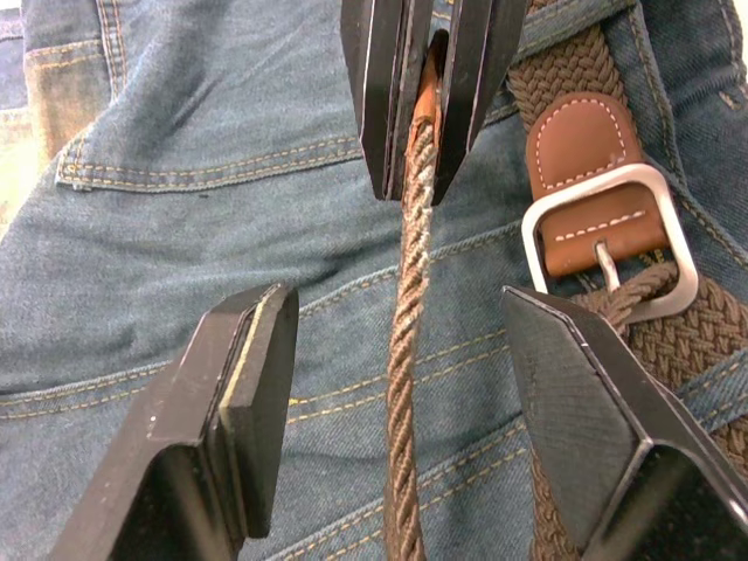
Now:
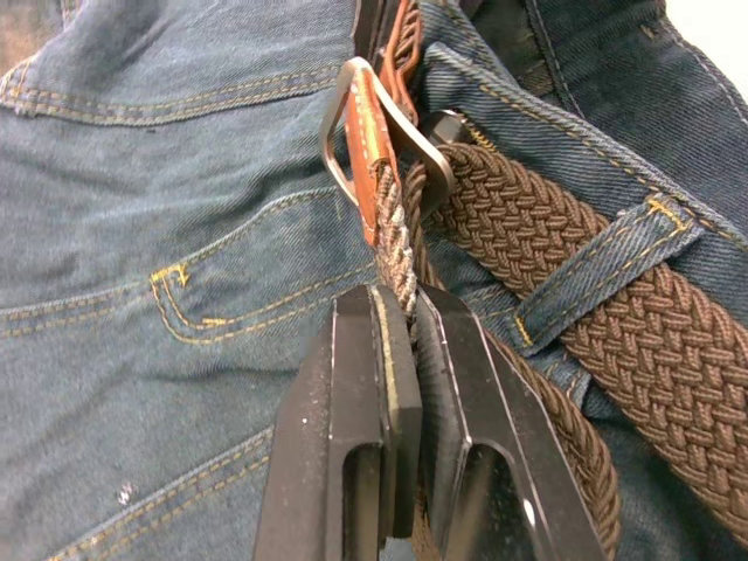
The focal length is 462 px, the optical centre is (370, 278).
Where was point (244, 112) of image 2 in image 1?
[300, 177]
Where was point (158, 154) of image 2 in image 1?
[212, 221]
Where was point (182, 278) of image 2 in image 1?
hidden
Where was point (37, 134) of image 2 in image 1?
[94, 208]
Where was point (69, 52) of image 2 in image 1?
[121, 123]
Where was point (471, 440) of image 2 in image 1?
on the gripper
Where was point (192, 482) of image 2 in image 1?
out of view
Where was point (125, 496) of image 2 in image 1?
out of view
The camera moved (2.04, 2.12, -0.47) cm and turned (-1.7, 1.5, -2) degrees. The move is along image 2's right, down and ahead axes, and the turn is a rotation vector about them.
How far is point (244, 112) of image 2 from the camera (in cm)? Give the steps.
Match in image 1: (300, 177)
Lens distortion: small
Corrected for the turn = (300, 177) rotated by (1.7, -1.5, 2) degrees = (291, 159)
Disparity in x = 291 − 244 = 47 px
Pixels from centre = 291 − 370 = -79 px
Depth = (focal length × move right − pixels from centre × move ahead) ÷ disparity = (462 × 2.04 − (-79) × (-0.47)) ÷ 47 = (942.48 − 37.13) ÷ 47 = 905.35 ÷ 47 = 19.3 cm
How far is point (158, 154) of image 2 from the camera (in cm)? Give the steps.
Match in image 1: (212, 221)
Lens distortion: small
Corrected for the turn = (212, 221) rotated by (1.7, -1.5, 2) degrees = (200, 201)
Disparity in y = 201 − 154 = 47 px
Pixels from centre = 201 − 278 = -77 px
Depth = (focal length × move down − pixels from centre × move ahead) ÷ disparity = (462 × 2.12 − (-77) × (-0.47)) ÷ 47 = (979.44 − 36.19) ÷ 47 = 943.25 ÷ 47 = 20.1 cm
